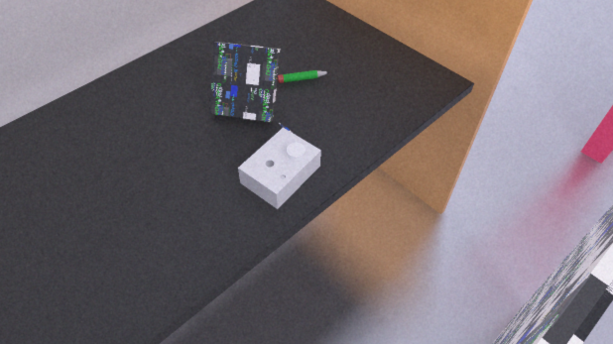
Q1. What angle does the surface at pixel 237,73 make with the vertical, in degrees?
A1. 34

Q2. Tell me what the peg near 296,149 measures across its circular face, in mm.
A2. 35

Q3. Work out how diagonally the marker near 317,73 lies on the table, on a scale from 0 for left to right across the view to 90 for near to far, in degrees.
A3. 11

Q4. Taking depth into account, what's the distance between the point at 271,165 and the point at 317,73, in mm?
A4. 297

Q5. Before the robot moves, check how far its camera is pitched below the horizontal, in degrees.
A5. 53

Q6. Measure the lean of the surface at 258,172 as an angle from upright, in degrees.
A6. 89

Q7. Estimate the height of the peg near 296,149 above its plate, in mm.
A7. 12

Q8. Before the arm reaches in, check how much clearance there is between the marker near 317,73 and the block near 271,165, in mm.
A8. 178

